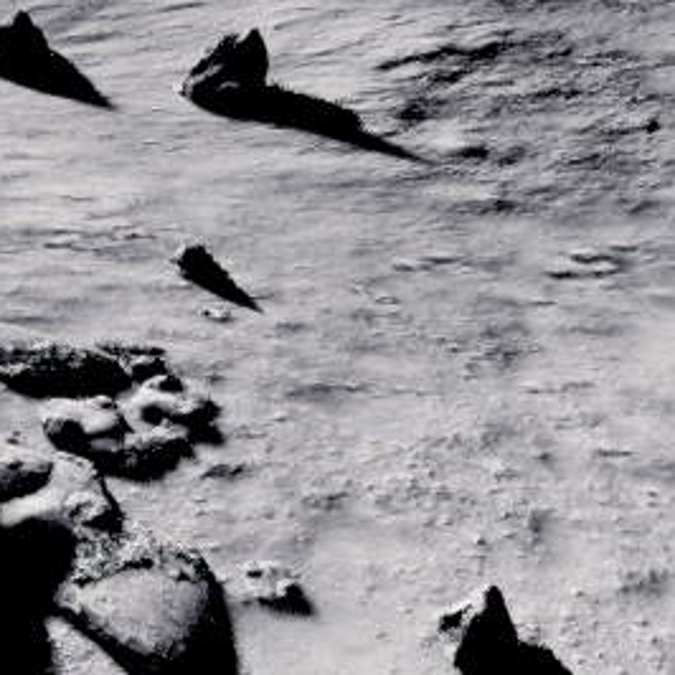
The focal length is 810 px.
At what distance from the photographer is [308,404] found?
10690mm

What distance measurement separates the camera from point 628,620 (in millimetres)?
8300

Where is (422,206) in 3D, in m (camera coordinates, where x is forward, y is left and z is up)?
(19.10, -1.78, 3.01)

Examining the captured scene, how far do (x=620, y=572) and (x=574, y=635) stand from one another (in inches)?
49.1

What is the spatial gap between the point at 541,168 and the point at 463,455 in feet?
45.9

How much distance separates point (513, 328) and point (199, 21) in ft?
84.4

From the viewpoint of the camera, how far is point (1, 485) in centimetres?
716

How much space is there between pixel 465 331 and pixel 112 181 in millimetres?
8809

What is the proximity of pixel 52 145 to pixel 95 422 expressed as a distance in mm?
13128

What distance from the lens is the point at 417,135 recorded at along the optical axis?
23.9 metres

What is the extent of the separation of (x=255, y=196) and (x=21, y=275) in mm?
6983

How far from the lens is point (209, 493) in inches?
335

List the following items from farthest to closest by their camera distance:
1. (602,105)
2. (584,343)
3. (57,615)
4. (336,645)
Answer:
(602,105) → (584,343) → (336,645) → (57,615)

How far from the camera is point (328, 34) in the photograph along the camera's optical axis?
32739 mm

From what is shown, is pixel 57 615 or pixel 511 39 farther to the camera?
pixel 511 39

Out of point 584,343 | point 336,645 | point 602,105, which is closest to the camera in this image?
point 336,645

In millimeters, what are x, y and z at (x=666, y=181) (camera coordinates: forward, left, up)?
(22435, -7891, 4011)

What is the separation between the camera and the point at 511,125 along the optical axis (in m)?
25.2

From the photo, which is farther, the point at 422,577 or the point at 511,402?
the point at 511,402

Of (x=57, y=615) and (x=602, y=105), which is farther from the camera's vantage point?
(x=602, y=105)

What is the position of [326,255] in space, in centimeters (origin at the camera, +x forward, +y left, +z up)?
(1586, 30, 162)

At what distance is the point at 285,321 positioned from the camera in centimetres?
1295

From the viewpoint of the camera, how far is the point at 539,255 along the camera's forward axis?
1754 cm
